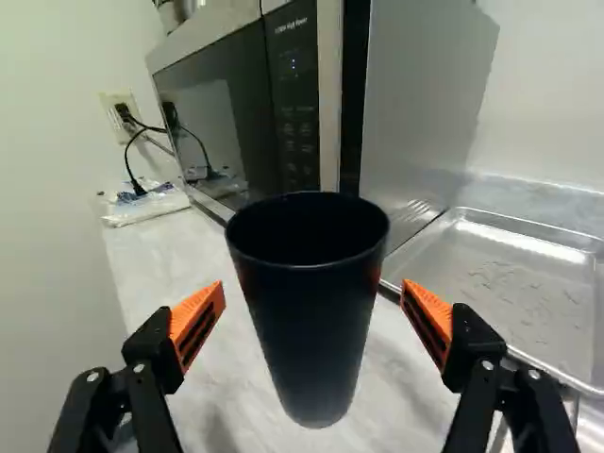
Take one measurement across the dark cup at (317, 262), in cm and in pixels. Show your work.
Actual size ≈ 13.7 cm
Edge pixels: (294, 193), (356, 378)
Size in pixels = √((356 − 294)² + (378 − 193)²) = 195 px
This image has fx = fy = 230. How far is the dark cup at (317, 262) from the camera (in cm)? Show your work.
Depth = focal length × actual size ÷ size in pixels = 230 × 13.7 ÷ 195 = 16.2 cm
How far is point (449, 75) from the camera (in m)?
0.263
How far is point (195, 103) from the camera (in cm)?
34.2
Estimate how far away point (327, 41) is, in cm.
15.0
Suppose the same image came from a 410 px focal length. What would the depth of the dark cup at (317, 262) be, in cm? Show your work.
Depth = focal length × actual size ÷ size in pixels = 410 × 13.7 ÷ 195 = 28.8 cm
